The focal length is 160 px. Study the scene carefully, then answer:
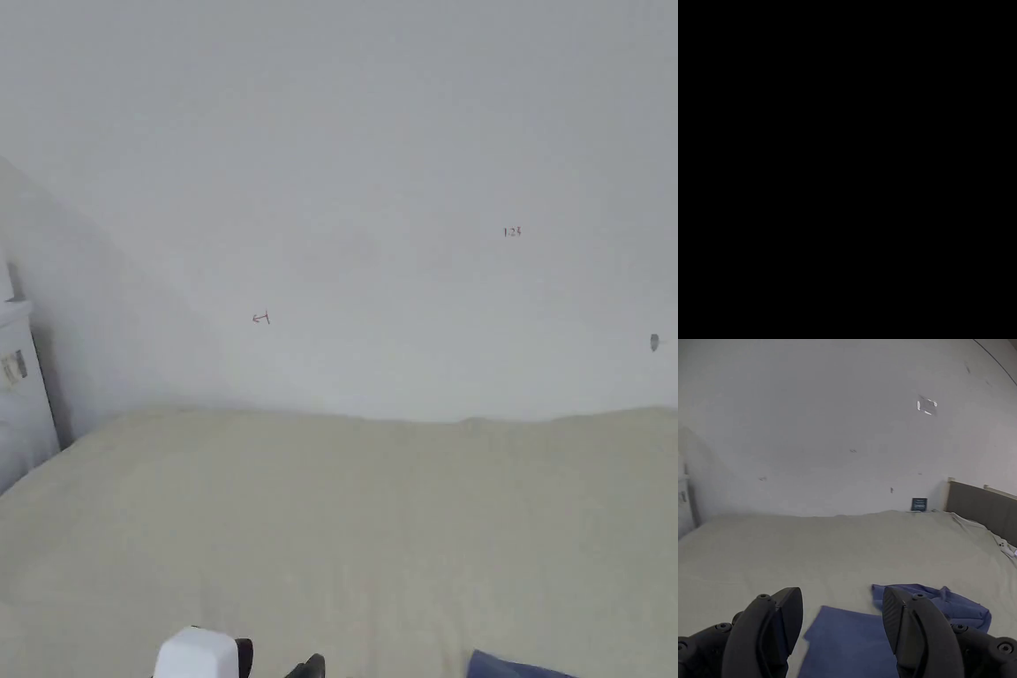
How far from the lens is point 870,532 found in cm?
87.7

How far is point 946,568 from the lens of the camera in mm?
561

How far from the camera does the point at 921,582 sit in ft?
1.60

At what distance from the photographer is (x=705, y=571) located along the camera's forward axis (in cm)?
41.5

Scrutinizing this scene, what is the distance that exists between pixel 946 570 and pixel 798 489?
3.328 feet

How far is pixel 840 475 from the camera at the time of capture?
1159mm

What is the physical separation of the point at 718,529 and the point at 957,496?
179.4cm

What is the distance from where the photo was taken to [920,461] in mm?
1283

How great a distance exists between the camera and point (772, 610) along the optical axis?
0.07 m

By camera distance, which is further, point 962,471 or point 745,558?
point 962,471

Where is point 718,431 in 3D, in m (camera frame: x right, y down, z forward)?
(-0.922, -0.576, 0.839)

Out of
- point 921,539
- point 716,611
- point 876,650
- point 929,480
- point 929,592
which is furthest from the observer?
point 929,480

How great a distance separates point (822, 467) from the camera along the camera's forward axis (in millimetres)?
1110

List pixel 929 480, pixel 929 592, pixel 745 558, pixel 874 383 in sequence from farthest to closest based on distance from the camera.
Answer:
1. pixel 929 480
2. pixel 874 383
3. pixel 745 558
4. pixel 929 592

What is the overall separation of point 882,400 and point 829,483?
0.78 metres

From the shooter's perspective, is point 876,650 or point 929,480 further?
point 929,480

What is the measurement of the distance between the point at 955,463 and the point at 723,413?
2.07m

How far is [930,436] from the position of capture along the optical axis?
1242 mm

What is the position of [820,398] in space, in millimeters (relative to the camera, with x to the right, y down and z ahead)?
(-181, -771, 969)

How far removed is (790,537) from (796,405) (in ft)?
2.88

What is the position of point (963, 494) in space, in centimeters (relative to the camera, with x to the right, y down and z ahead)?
(98.3, -13.2, 114.6)

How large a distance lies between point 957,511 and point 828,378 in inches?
57.81

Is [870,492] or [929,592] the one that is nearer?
[929,592]
